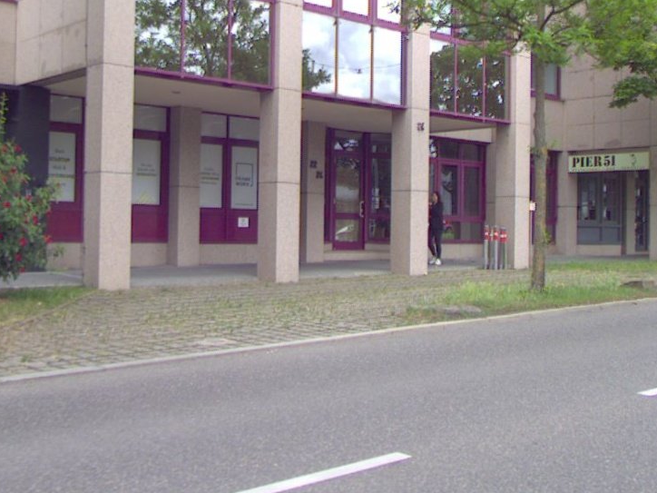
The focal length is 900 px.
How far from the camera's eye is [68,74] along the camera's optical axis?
15.5 m

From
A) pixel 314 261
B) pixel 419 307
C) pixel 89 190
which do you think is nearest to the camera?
pixel 419 307

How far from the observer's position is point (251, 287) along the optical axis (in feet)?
50.7

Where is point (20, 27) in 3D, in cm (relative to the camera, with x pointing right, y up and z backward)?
(-575, 393, -1614)

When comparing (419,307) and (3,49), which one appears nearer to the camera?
(419,307)

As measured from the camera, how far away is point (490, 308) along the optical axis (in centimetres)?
1256

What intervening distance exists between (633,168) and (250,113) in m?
16.6

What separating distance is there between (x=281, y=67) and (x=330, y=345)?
8.27 m

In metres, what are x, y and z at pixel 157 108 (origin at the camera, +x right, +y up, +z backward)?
(-3.67, 2.84, -18.91)

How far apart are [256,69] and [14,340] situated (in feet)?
28.3

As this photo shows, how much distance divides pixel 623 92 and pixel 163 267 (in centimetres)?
1324

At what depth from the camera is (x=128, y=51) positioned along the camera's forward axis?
46.7 ft

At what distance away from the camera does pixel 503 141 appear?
72.6 ft

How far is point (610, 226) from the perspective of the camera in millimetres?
30448

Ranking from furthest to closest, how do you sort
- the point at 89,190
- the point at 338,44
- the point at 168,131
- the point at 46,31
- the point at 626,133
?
the point at 626,133 → the point at 168,131 → the point at 338,44 → the point at 46,31 → the point at 89,190

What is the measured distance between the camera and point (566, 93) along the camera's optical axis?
29229 millimetres

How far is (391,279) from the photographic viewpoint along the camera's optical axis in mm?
17797

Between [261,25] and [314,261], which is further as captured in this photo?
[314,261]

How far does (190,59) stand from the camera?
15.3 meters

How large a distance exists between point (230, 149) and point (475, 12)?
669 cm

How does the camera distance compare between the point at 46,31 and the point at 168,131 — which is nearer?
the point at 46,31

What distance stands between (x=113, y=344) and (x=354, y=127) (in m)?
15.3

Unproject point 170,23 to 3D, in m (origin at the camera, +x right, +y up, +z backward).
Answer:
(-2.71, 3.66, -14.98)
